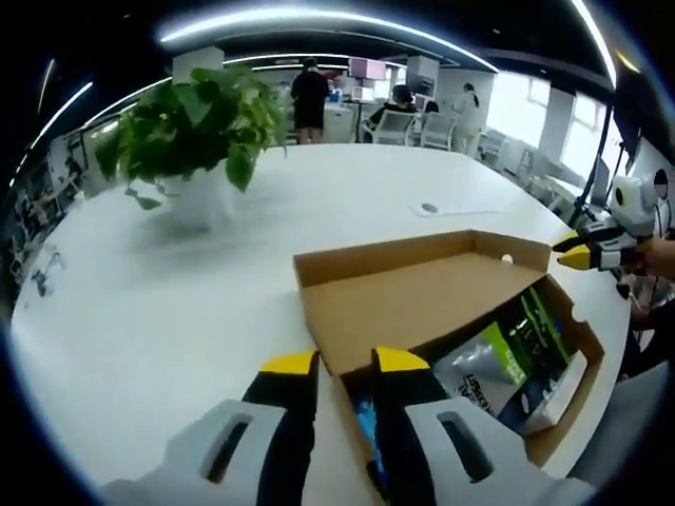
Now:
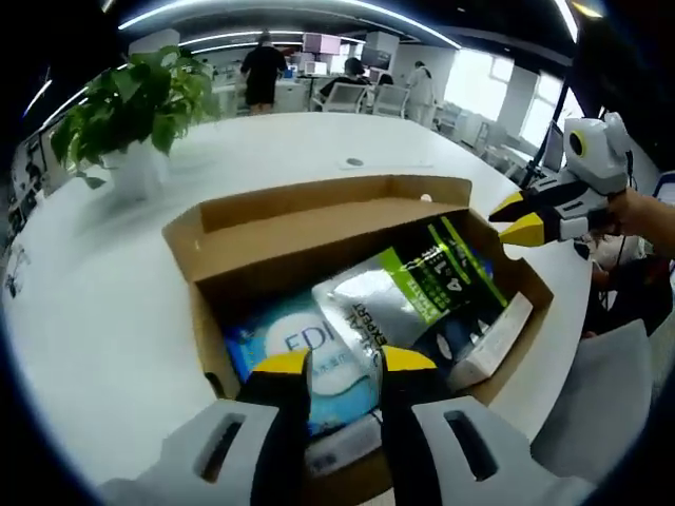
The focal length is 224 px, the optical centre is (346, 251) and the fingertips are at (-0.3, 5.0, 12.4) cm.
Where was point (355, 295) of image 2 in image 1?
[468, 367]
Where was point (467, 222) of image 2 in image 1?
[546, 289]
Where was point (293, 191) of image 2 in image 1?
[388, 248]
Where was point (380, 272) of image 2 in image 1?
[486, 344]
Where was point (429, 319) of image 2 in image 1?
[518, 382]
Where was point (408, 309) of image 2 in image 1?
[505, 375]
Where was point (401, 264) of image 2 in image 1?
[501, 336]
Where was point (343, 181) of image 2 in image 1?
[433, 238]
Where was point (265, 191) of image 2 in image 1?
[360, 247]
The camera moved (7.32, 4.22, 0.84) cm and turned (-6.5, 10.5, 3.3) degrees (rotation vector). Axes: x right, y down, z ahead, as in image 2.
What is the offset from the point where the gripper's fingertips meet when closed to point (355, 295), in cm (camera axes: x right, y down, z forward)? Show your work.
Match in image 1: (468, 367)
Lens distortion: too large to triangulate
Depth ≈ 17.2 cm
Right of the camera = (x − centre x) × depth / focal length = (355 − 346) × 17.2 / 224 = 0.7 cm
Down from the camera = (y − centre y) × depth / focal length = (295 − 251) × 17.2 / 224 = 3.4 cm
From the fingertips = (right, down, depth) − fingertips = (0.7, 3.4, 17.2) − (-0.3, 5.0, 12.4) = (1.0, -1.6, 4.8) cm
Would the fingertips close on that exact spot? no
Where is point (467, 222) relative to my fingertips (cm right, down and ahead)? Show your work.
Match in image 1: (546, 289)
Lens distortion: too large to triangulate
Depth ≈ 24.3 cm
Right of the camera ≈ 14.9 cm
Down from the camera ≈ -3.5 cm
From the fingertips = (right, down, depth) − fingertips = (14.9, -3.5, 24.3) − (-0.3, 5.0, 12.4) = (15.2, -8.5, 11.9) cm
Would the fingertips close on that exact spot? no
